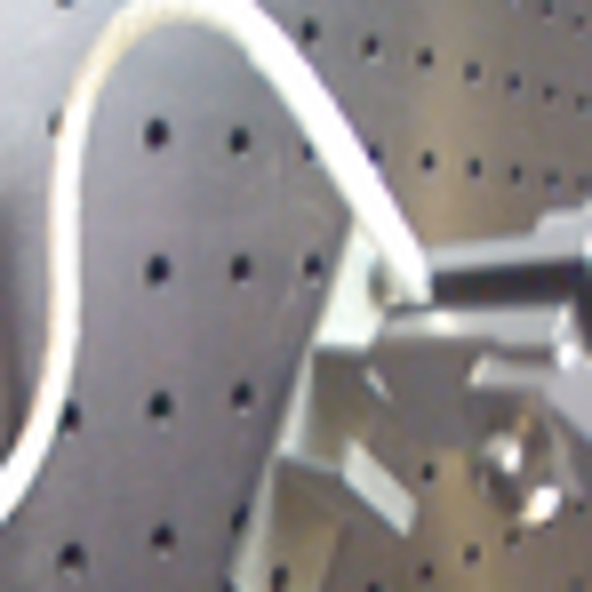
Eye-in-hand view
Tell me the distance from the camera to pixel column 20, row 196. (Unit: cm)
Answer: 17.3
Distance of pixel column 540, row 84 relative to pixel column 20, row 196? (Unit: cm)
Answer: 20.4
From the camera, how far is pixel column 92, row 148? (Unit: cm)
Answer: 18.4
Looking at this photo, is pixel column 236, row 116 or pixel column 36, row 332 farther from where the picture was taken?
Answer: pixel column 236, row 116
So how far away from us is pixel column 156, row 100 in this picture? (Unit: cm)
Answer: 19.5
What's the z-distance of pixel column 540, row 84 from the camera? (Unit: cm)
Answer: 30.3
